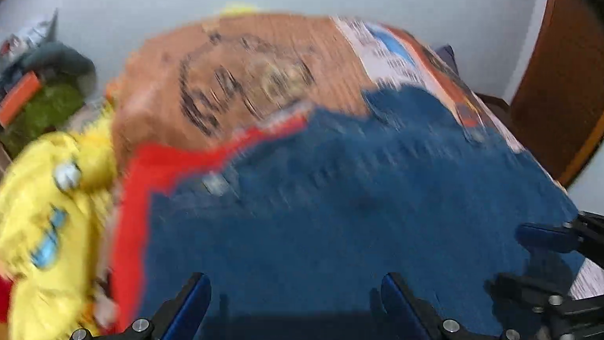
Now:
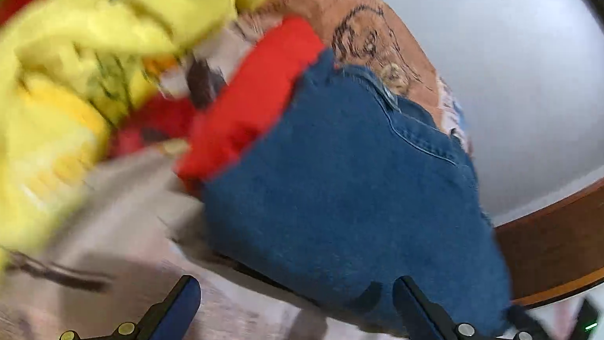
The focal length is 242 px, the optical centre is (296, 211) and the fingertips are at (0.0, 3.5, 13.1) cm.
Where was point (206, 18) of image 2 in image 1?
[77, 259]
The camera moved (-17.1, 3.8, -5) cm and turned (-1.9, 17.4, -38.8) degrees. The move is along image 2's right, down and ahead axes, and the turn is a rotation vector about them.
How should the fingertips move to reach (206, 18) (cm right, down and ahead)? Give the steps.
Same point in image 1: (77, 259)
Lens distortion: too large to triangulate
Estimated depth ≈ 14.2 cm
Right of the camera ≈ -7.4 cm
Down from the camera ≈ -15.9 cm
Offset = (right, down, depth) - fingertips = (-7.4, -15.9, 14.2) - (0.0, 3.5, 13.1) = (-7.4, -19.4, 1.1) cm
If I closed now, would that point be between the fingertips? no
